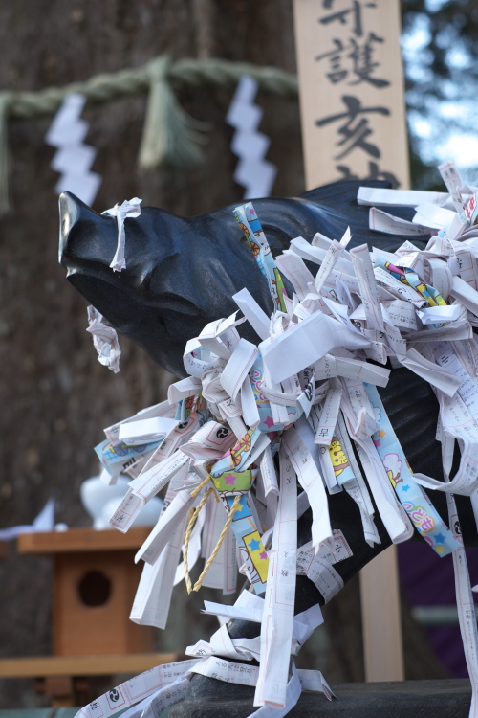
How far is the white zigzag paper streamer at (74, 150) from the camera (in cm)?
387.4
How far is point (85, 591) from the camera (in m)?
3.052
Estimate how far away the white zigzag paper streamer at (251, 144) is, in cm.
397.8
